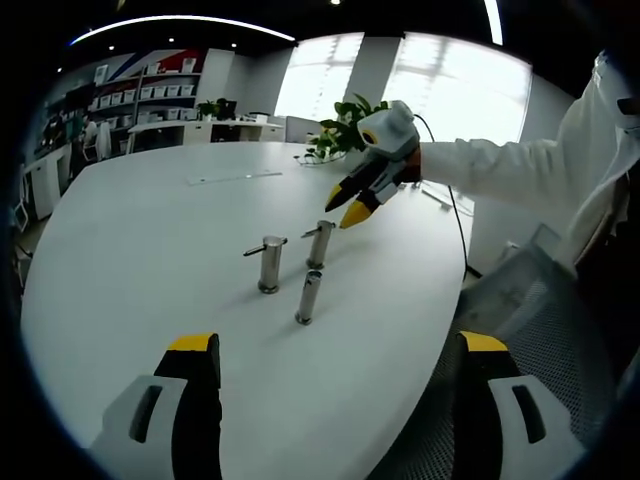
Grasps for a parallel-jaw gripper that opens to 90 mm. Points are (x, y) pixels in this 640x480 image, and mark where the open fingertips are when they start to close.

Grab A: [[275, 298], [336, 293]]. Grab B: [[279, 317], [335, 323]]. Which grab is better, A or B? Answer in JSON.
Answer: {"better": "A", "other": "misses"}

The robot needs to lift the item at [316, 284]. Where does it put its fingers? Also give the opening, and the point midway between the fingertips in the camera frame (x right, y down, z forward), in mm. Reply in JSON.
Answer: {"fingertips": [[278, 297], [335, 298]], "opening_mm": 56, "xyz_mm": [-25, 51, 195]}

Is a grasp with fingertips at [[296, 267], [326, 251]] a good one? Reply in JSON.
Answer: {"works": false, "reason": "finger_hits_object"}

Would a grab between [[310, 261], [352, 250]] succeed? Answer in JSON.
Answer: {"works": false, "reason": "misses"}

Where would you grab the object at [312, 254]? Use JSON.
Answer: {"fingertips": [[294, 244], [347, 244]]}

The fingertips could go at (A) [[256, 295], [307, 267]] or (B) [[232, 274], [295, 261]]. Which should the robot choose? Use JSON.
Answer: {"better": "B", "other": "misses"}

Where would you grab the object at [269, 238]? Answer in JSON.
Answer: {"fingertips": [[255, 260], [283, 270]]}

